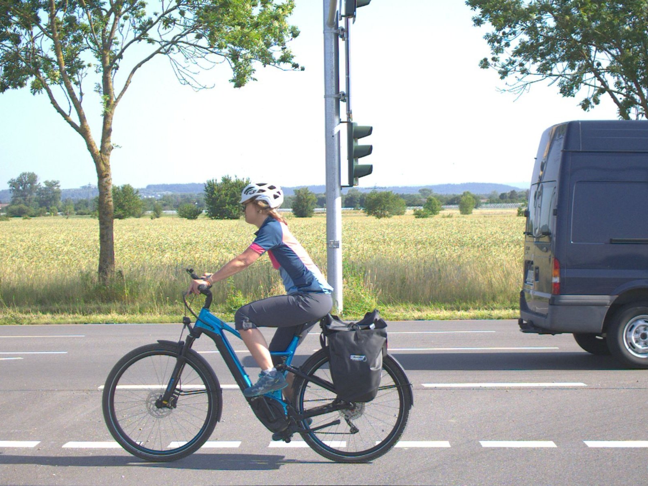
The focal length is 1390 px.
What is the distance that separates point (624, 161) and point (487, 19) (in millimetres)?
21453

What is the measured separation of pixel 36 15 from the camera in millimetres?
32303

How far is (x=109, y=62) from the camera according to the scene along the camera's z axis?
112ft

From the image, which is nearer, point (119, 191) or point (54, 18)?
point (119, 191)

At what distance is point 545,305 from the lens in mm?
14159

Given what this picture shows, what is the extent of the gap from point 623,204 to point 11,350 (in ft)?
25.2

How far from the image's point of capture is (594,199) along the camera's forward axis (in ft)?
46.8

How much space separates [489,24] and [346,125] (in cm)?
1138

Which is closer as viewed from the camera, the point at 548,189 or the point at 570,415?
the point at 570,415

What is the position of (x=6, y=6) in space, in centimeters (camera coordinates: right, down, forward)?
(-743, -549, 3242)

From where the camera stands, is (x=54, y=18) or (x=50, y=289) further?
(x=54, y=18)

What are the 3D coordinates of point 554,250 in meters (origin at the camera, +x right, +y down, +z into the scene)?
(2.36, 0.07, 14.18)

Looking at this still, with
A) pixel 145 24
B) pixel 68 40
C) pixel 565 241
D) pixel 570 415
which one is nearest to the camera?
pixel 570 415

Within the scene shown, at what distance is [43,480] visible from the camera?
8.17 meters

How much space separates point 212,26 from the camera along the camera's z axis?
3402 cm

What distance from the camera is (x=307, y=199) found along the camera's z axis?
8377 mm

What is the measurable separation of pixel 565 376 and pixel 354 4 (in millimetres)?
9911

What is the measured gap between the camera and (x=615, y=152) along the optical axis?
1429 cm

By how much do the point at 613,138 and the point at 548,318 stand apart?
1964mm

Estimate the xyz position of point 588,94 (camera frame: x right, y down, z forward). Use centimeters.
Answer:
(721, -403, 3784)

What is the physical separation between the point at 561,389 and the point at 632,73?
21397 millimetres

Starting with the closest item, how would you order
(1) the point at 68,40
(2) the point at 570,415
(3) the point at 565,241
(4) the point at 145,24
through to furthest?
1. (2) the point at 570,415
2. (3) the point at 565,241
3. (1) the point at 68,40
4. (4) the point at 145,24

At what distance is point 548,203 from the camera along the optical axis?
14.2m
